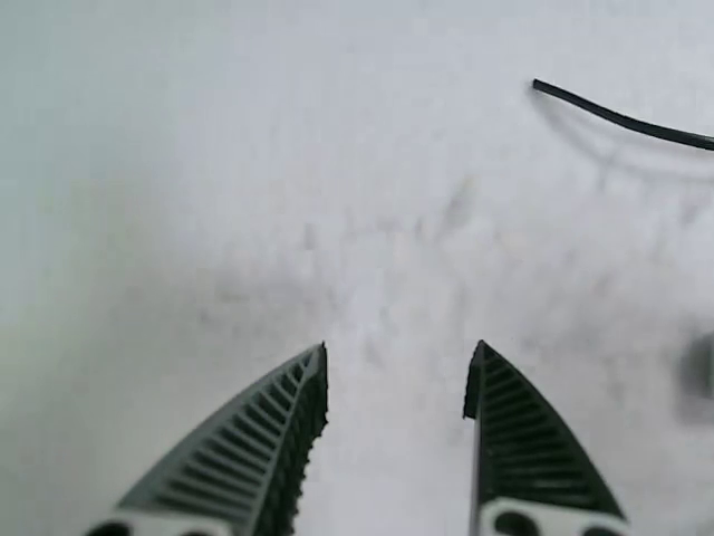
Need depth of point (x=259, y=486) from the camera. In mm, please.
Somewhere near 84mm.

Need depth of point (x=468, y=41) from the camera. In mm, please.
Somewhere near 212mm.

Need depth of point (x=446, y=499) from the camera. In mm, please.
Somewhere near 186mm.

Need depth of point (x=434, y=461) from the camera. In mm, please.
Somewhere near 189mm.

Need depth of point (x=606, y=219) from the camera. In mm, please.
Somewhere near 196mm.

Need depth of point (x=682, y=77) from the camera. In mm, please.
Somewhere near 199mm.

